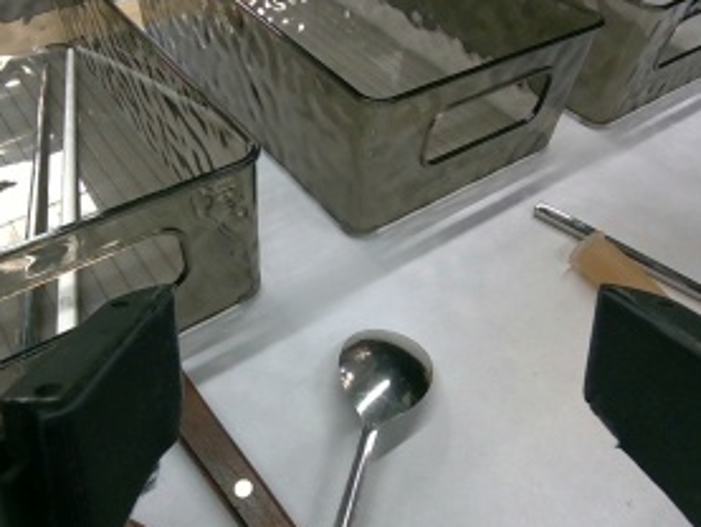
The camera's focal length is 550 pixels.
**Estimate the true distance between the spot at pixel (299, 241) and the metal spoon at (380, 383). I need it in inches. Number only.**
3

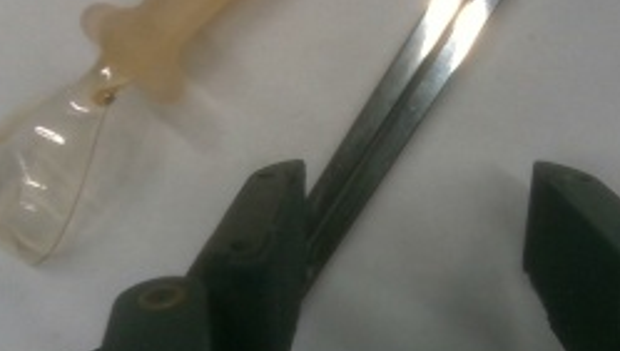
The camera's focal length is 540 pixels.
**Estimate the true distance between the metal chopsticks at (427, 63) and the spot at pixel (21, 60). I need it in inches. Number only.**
4

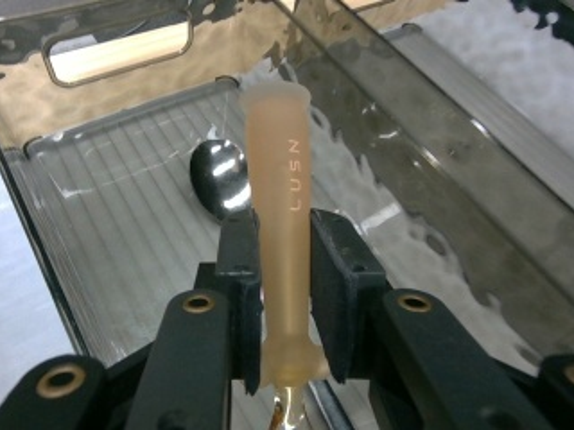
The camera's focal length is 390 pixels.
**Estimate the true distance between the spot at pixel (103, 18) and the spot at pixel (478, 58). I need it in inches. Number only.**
11

